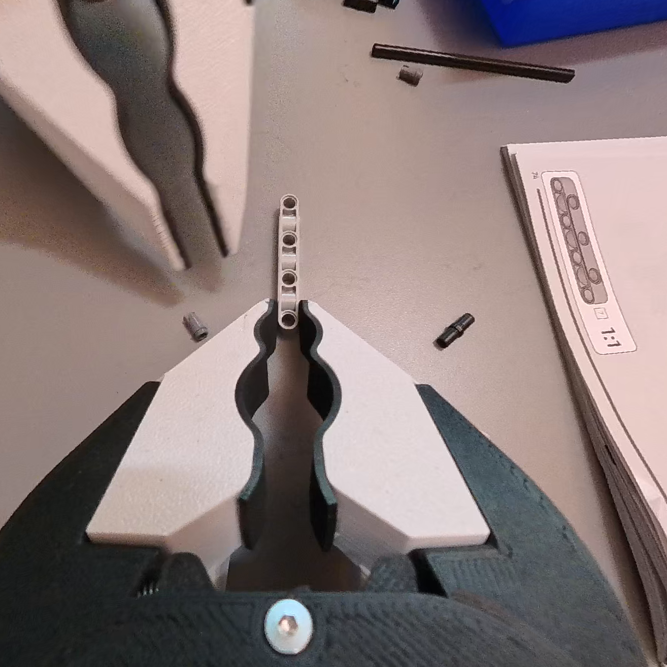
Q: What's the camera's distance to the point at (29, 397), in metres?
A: 0.129 m.
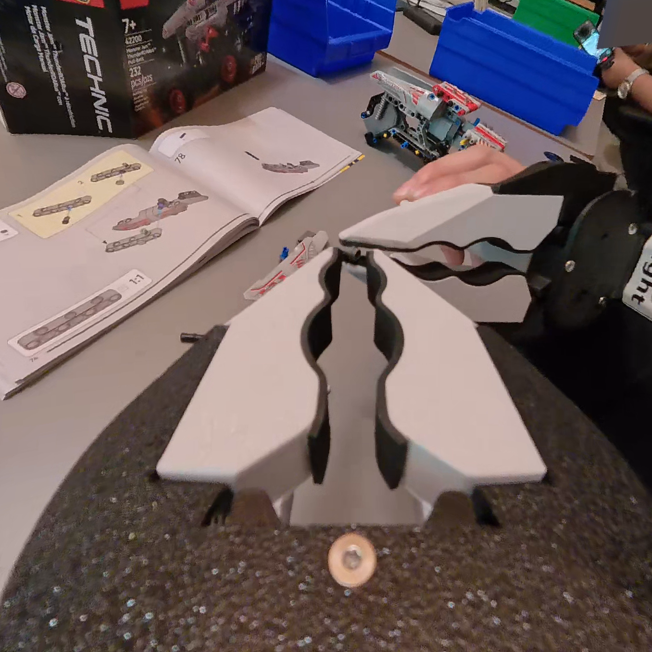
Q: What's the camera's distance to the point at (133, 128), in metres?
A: 0.351 m.
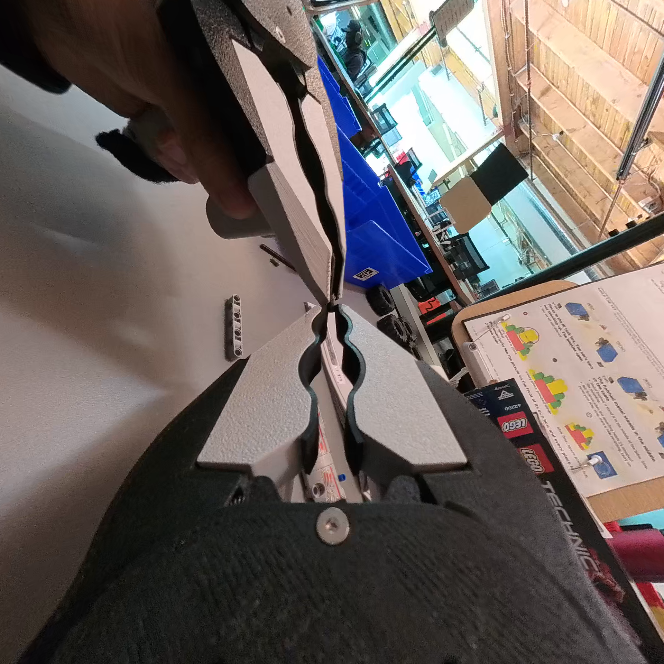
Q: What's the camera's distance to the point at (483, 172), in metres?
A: 1.756 m.
